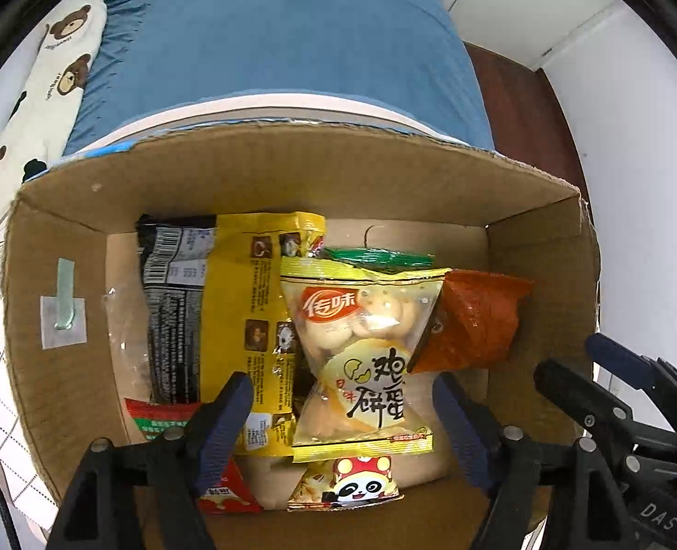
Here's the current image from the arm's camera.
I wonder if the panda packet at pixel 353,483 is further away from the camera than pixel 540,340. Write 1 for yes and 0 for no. 0
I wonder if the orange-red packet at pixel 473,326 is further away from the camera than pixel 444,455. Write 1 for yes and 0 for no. 0
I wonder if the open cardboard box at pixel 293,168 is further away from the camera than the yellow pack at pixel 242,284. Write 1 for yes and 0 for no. 0
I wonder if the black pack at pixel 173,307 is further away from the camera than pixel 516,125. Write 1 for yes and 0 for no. 0
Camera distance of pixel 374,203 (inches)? 6.8 inches
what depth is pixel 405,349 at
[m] 0.144 meters
